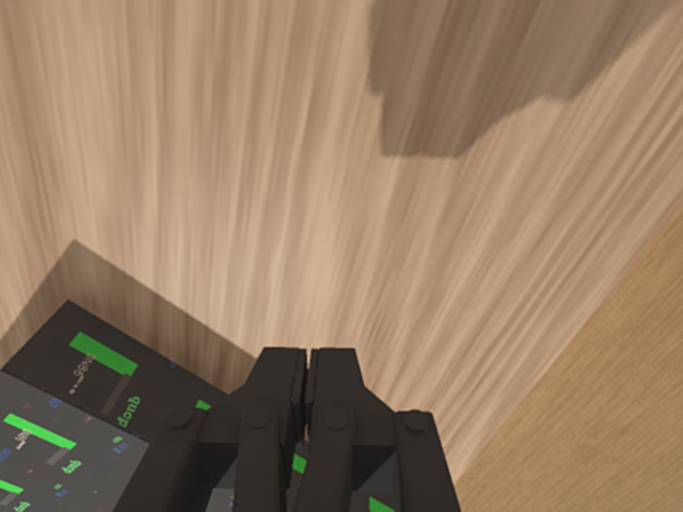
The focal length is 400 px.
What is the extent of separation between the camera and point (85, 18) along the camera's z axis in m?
0.103

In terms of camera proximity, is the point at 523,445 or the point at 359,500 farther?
the point at 523,445

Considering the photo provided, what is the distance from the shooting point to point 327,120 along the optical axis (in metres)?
0.114

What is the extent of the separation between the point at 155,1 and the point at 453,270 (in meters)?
0.119

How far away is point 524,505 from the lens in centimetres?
165.5

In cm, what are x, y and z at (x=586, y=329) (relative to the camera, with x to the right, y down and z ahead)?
(68.0, 20.3, 109.7)

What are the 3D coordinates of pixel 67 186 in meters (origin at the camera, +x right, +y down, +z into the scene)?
(-0.090, -0.023, 0.130)

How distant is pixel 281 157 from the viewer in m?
0.121

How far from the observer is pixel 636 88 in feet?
0.346

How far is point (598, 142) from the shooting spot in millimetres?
114

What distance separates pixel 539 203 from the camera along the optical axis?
0.411 ft

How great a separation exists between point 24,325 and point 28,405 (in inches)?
1.73

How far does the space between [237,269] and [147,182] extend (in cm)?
4.2

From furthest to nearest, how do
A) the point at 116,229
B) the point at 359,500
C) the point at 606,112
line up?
the point at 359,500, the point at 116,229, the point at 606,112

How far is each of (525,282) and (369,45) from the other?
0.314 feet

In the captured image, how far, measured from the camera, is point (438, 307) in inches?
5.95

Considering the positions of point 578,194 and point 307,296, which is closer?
point 578,194
